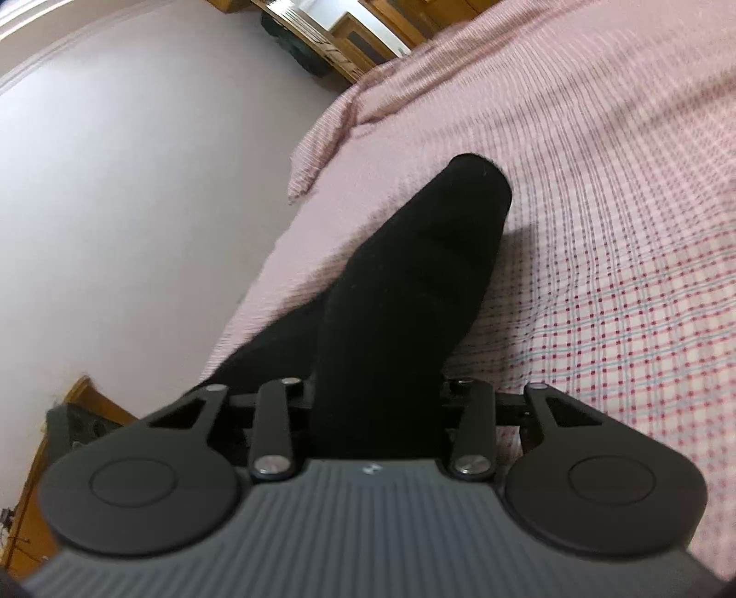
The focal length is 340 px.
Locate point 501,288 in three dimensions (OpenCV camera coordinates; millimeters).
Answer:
(79, -1, 202)

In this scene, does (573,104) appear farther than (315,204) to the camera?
No

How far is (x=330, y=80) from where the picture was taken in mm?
2790

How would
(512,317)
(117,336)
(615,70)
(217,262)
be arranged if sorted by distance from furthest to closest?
(217,262) > (117,336) > (615,70) > (512,317)

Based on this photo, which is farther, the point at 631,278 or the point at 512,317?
the point at 512,317

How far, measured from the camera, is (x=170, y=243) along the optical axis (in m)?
1.52

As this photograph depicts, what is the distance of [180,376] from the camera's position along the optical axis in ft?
4.56

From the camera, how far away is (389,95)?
0.80m

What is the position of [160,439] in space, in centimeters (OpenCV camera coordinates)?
(-4.5, 3.1, 5.6)

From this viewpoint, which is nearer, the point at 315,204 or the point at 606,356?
the point at 606,356

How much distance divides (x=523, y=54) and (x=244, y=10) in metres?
3.24

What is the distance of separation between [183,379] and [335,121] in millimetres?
1298

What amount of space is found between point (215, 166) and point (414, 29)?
6.947ft

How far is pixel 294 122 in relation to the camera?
2348 mm

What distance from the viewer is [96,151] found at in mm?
1263

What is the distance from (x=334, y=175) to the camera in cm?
82.3

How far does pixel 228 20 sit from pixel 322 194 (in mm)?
2748

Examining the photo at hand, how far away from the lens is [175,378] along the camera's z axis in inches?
53.76

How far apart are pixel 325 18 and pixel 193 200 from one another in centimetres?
278.8

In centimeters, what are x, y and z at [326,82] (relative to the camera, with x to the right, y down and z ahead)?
(-43.7, -194.7, 275.0)

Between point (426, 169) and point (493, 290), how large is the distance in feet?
0.70

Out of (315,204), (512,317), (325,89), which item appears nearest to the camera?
(512,317)

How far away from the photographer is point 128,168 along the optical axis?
1.40 meters
